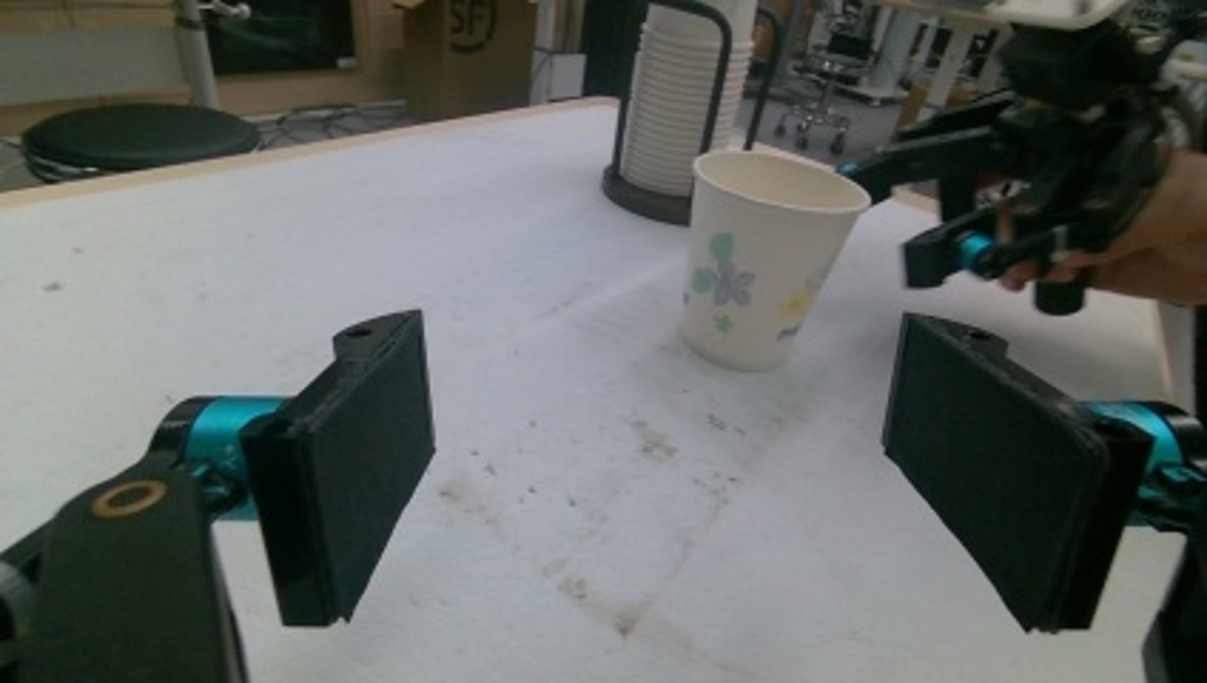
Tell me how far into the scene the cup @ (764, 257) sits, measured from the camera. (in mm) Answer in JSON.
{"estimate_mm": 246}
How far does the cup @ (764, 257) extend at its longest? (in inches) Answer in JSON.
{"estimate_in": 4}
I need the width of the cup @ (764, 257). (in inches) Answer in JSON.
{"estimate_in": 2}
